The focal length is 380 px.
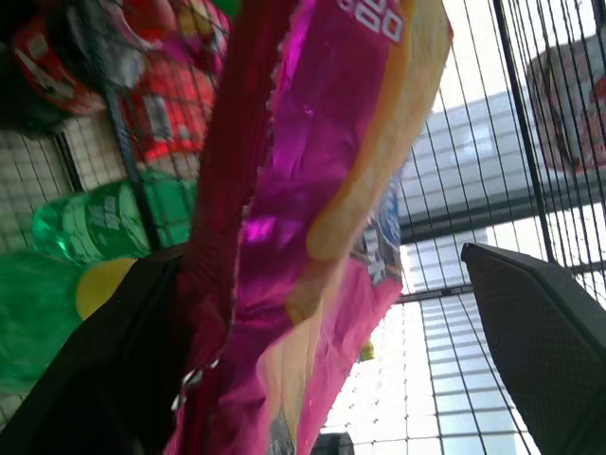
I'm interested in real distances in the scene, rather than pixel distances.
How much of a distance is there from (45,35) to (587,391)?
11.37 inches

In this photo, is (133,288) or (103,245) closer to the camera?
(133,288)

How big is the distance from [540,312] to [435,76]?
2.47 inches

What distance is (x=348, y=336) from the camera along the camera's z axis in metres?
0.128

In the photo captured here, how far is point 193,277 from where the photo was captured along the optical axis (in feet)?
0.222

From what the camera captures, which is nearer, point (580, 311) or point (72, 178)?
point (580, 311)

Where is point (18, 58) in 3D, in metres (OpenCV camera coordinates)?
(-0.175, -0.105, 0.227)

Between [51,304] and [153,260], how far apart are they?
109 mm

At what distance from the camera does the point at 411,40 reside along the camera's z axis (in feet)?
0.274

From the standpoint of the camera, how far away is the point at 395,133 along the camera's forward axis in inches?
3.40

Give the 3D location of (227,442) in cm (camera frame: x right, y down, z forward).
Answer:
(-1.2, 3.7, 6.3)

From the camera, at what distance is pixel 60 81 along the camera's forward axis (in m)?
0.229

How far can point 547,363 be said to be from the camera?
0.224 feet

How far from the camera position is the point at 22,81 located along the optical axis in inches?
9.19

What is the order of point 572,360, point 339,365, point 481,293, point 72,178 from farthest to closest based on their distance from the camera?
point 72,178
point 339,365
point 481,293
point 572,360

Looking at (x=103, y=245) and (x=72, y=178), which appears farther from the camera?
(x=72, y=178)

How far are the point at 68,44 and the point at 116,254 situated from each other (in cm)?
12.9

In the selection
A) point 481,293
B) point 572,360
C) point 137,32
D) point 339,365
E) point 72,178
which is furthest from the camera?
point 72,178

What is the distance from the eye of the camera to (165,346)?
0.066 meters

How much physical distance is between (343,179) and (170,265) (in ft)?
0.123

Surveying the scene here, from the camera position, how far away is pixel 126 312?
0.063 m

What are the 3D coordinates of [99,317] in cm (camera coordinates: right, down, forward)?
(-3.4, 1.5, 6.3)

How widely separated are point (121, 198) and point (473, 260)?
0.666 ft
